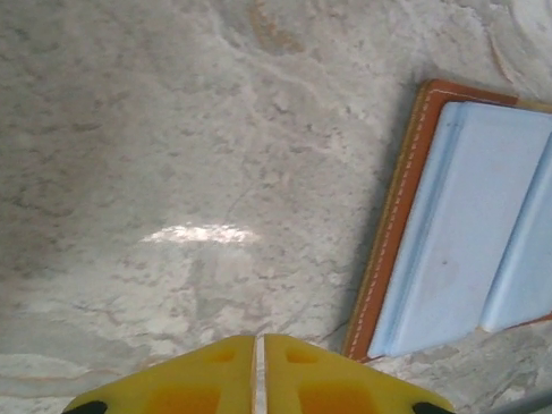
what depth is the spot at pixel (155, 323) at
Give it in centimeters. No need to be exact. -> It's roughly 12 centimeters from the lens.
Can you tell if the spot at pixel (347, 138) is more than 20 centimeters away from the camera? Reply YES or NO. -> NO.
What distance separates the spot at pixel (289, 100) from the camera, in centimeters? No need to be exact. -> Somewhere near 12 centimeters.
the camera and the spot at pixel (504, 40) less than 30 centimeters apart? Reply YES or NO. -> YES.
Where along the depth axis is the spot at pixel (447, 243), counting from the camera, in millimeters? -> Approximately 160 millimeters.
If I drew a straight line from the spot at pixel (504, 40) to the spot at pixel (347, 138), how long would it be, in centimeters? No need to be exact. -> Looks like 7 centimeters.
